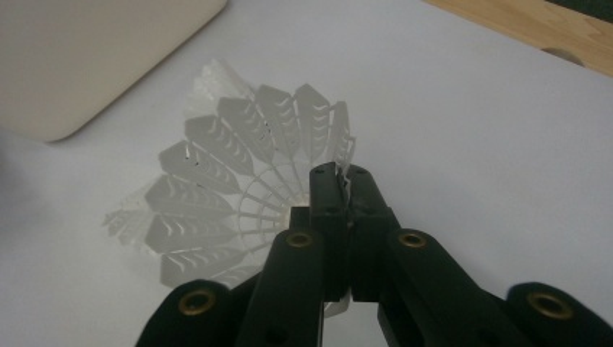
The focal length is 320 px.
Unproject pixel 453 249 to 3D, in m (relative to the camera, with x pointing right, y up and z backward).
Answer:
(0.103, -0.054, -0.220)

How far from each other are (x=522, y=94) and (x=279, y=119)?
230 millimetres

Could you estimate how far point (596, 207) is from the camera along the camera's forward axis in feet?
0.74

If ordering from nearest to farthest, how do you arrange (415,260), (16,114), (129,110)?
(415,260)
(16,114)
(129,110)

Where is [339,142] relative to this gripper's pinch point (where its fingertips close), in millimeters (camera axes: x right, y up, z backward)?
(9, 23, -54)

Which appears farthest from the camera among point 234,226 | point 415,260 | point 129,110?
point 129,110

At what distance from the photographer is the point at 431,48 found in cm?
29.8

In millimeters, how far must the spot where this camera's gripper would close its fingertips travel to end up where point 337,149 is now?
57

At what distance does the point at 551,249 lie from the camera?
0.21 meters

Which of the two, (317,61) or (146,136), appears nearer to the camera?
(146,136)

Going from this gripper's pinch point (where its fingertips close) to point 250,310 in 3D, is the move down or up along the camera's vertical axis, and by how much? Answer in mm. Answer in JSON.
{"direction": "down", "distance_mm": 17}

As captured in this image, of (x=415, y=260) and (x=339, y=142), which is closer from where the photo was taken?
(x=415, y=260)

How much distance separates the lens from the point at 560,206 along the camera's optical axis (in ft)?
0.75

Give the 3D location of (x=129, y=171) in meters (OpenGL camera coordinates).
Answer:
(-0.147, 0.001, -0.261)

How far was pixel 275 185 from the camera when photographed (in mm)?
166

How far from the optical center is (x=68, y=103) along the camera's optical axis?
0.25m

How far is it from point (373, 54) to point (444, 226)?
0.565ft

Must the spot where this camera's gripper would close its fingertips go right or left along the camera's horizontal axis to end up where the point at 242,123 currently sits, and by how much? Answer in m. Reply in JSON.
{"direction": "left", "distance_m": 0.042}

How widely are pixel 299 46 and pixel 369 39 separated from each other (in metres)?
0.07

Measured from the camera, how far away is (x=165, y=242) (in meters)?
0.14

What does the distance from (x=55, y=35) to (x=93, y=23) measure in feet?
0.09

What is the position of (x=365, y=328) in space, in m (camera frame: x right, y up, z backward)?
(0.038, -0.101, -0.202)

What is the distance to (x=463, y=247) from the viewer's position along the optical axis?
22.0 centimetres

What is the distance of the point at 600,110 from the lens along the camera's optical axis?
259 mm

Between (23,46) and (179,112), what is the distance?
10.9 centimetres

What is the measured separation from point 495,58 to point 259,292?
0.32 metres
